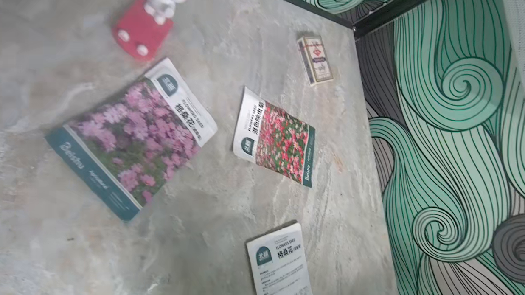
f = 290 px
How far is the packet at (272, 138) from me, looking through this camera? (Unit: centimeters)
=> About 47.4 centimeters
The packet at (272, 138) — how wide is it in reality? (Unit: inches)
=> About 4.0 inches
